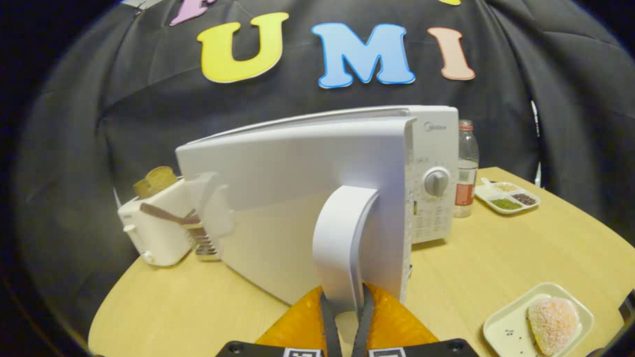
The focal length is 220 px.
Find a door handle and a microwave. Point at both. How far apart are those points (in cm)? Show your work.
Door handle: at (343, 245), depth: about 10.1 cm
Microwave: at (319, 182), depth: about 13.0 cm
Difference across the image: about 3.8 cm
Depth difference = 13.0 - 10.1 = 2.9 cm
Straight-line distance = sqrt(difference across the image^2 + depth difference^2) = sqrt(3.8^2 + 2.9^2) = 4.8 cm
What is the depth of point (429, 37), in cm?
67.6
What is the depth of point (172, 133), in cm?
60.5
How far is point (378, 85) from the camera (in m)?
0.765
